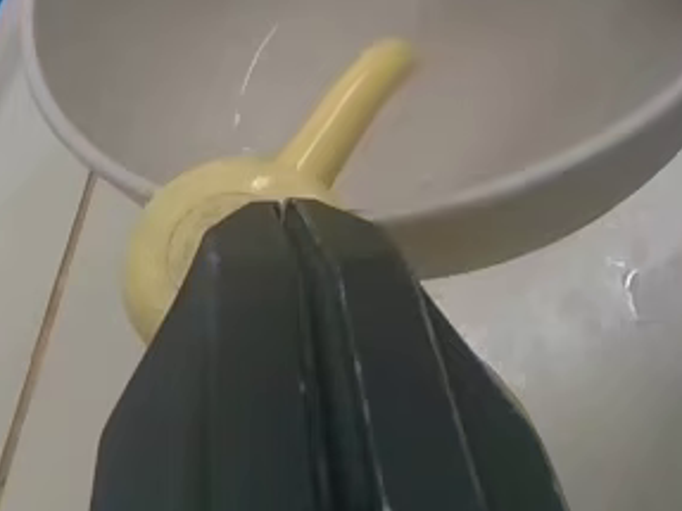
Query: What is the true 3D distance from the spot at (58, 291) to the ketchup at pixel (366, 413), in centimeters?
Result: Not in frame
